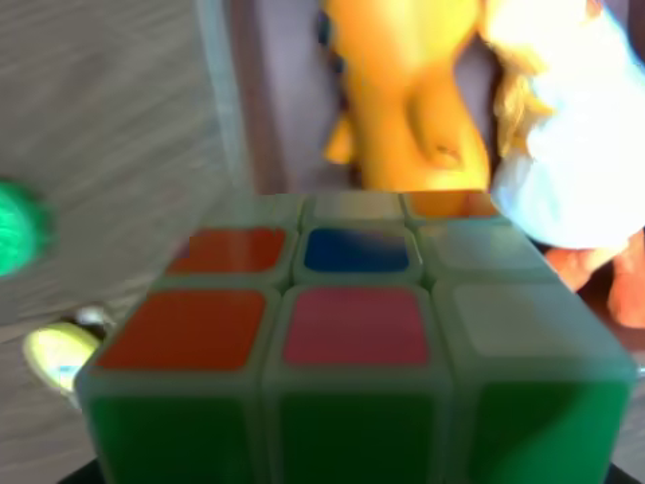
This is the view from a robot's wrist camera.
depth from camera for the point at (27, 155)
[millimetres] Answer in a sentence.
Its depth is about 253 mm.
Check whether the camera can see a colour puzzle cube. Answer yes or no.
yes
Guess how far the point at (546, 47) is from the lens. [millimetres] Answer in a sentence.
It's roughly 168 mm from the lens.
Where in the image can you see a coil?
I can't spot any coil.
